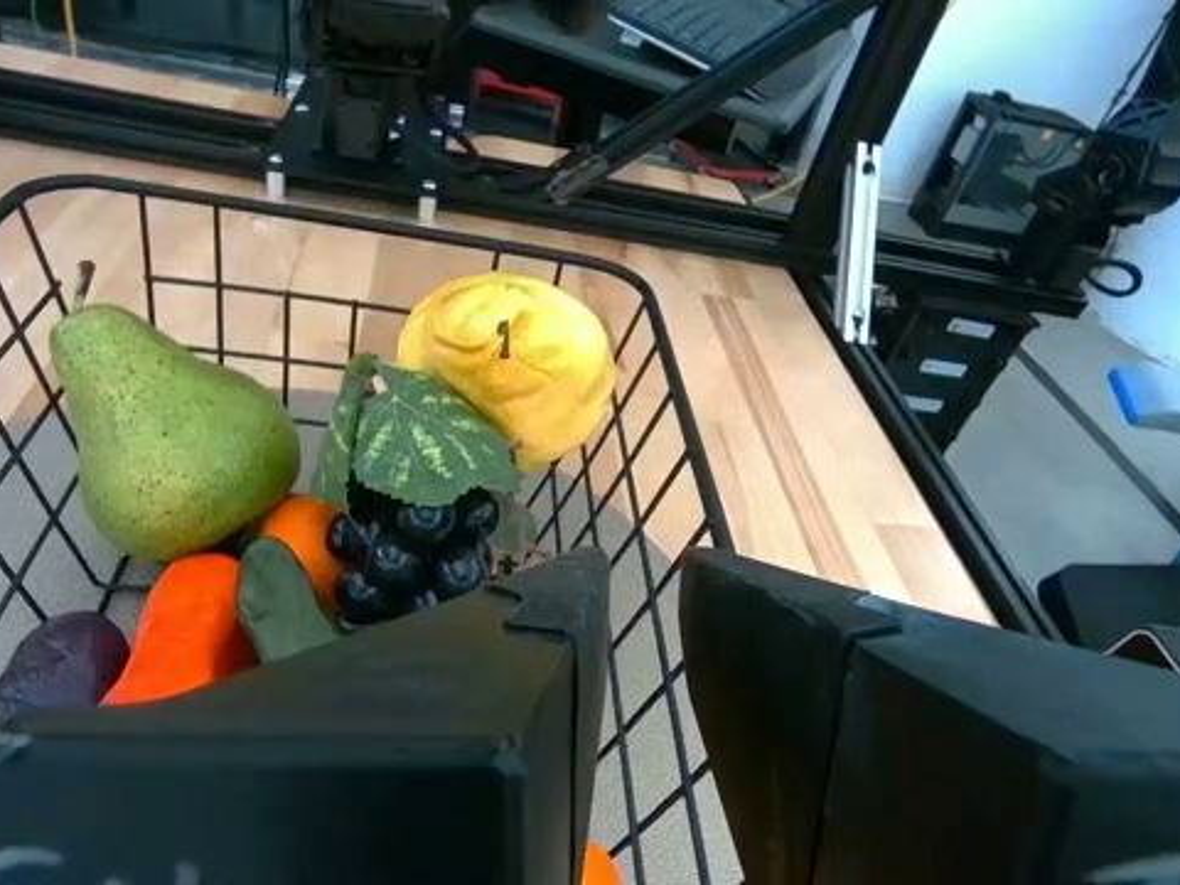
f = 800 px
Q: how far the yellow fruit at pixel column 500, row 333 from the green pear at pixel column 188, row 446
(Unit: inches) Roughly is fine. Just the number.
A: 4
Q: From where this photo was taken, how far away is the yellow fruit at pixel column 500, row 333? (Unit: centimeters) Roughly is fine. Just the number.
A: 26
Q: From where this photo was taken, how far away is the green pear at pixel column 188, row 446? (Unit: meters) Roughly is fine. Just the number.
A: 0.25
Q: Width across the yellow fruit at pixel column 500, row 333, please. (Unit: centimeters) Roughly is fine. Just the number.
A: 5
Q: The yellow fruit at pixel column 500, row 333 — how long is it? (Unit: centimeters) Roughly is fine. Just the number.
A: 7
